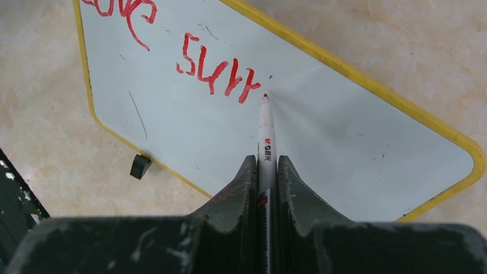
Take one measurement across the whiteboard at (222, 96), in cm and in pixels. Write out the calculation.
Physical span ≈ 29.8 cm
Opposite edges: (75, 9), (419, 214)
Apparent span = √((419 − 75)² + (214 − 9)²) = 400 px
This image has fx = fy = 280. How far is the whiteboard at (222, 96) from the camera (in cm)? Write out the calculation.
Depth = focal length × physical span / apparent span = 280 × 29.8 / 400 = 20.9 cm
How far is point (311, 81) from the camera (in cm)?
17.6
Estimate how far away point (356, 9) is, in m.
0.344
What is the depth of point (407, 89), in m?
0.338
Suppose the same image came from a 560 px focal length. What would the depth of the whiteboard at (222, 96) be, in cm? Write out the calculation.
Depth = focal length × physical span / apparent span = 560 × 29.8 / 400 = 41.7 cm
